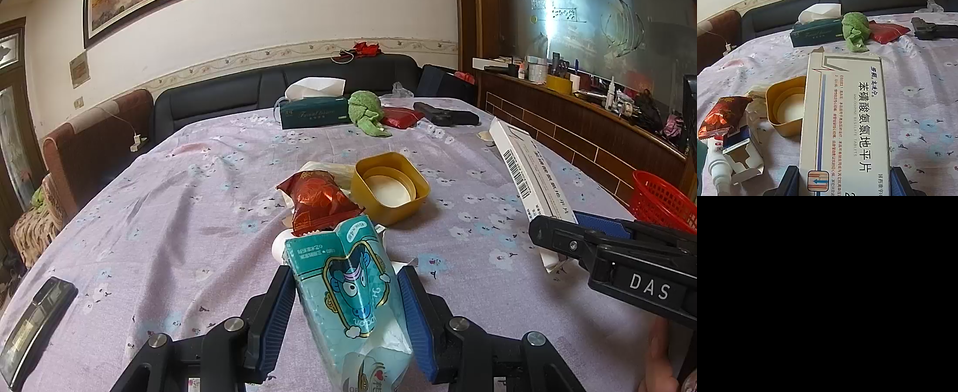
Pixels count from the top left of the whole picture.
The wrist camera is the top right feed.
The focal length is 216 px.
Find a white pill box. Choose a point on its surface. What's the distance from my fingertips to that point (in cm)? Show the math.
Where the fingertips would meet: pixel (845, 174), depth ≈ 12.9 cm
White pill box: pixel (845, 140), depth ≈ 12.2 cm
Ahead = object depth - fingertip depth = 12.2 - 12.9 = -0.7 cm
Right of the fingertips ≈ 0.0 cm
Down from the fingertips ≈ -2.3 cm
Total distance = sqrt(ahead^2 + right^2 + down^2) = sqrt((-0.7)^2 + 0.0^2 + (-2.3)^2) = 2.4 cm
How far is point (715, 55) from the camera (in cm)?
162.1
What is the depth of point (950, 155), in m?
0.186
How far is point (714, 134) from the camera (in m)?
0.201
